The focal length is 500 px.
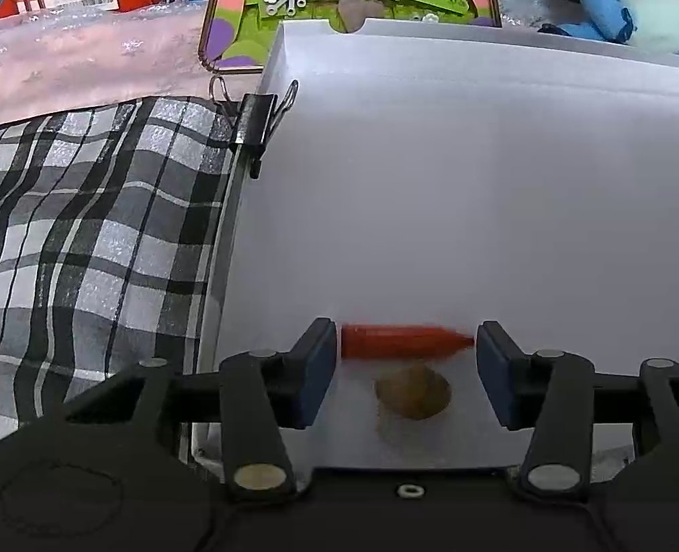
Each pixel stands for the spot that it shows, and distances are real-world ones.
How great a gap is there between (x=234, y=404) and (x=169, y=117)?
0.640 feet

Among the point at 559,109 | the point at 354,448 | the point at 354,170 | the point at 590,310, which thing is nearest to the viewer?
the point at 354,448

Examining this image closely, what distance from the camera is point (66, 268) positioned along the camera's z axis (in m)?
0.18

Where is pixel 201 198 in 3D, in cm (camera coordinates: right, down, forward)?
(-6.2, -3.3, 21.4)

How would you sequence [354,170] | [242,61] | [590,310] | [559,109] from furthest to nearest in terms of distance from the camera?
[242,61]
[559,109]
[354,170]
[590,310]

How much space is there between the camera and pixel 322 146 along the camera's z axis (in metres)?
0.23

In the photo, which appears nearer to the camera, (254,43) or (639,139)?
(639,139)

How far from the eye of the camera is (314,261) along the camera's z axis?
194 mm

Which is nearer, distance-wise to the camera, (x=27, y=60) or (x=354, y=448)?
(x=354, y=448)

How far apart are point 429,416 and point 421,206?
9.2cm

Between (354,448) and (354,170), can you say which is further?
(354,170)

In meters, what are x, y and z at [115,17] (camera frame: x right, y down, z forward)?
(-0.170, -0.178, 0.303)

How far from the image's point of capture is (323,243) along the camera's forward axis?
199mm

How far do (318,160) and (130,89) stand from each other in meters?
0.13

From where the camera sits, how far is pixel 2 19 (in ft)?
1.00

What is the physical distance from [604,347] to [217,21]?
25.5 cm

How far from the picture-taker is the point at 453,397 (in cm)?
16.6

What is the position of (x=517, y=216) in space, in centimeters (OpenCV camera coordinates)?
(7.7, -2.5, 20.7)

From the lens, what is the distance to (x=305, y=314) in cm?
18.1

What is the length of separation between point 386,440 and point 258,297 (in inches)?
2.69

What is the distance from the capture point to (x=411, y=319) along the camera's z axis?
18.2 cm

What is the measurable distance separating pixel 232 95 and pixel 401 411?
0.19m

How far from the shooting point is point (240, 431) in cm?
7.5
